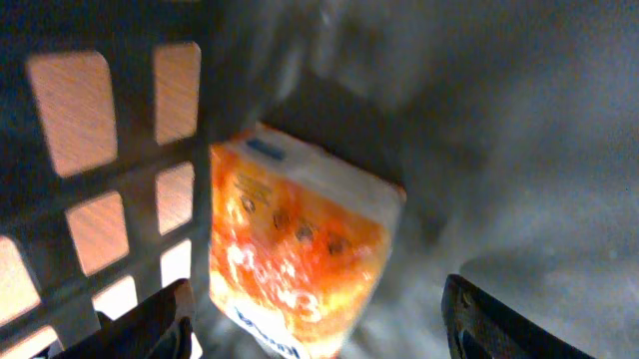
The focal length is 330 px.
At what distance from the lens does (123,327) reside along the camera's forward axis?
0.066 metres

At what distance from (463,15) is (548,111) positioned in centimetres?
3.1

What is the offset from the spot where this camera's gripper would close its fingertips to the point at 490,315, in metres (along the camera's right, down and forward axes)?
(0.039, -0.003, -0.023)

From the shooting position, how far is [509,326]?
0.068 meters

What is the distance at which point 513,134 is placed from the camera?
3.22 inches

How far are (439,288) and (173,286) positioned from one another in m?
0.084

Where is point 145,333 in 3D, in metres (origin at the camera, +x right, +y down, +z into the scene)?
(-0.038, 0.033, 0.070)

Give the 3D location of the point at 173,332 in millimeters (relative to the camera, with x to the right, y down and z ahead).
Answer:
(-38, 39, 82)

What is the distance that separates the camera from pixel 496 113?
0.082 meters

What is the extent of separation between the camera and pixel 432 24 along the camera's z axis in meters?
0.081

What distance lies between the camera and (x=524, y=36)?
0.073 m

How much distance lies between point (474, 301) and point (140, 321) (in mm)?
77

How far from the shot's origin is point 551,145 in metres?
0.079

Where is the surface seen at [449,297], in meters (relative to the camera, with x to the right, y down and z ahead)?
(0.036, 0.033, 0.090)

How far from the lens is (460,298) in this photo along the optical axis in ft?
0.276

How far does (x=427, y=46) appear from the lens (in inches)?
3.28

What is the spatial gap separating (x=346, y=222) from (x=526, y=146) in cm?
5.0
